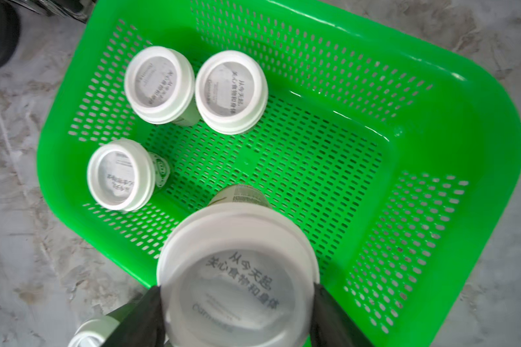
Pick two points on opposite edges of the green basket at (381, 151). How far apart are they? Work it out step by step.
Real size ≈ 37.4 cm
Edges: (64, 80), (487, 239)
Apparent size = √((487 - 64)² + (239 - 80)²) = 452 px
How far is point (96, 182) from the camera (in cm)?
22.7
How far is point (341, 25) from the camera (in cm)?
17.4
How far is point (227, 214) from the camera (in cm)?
8.5
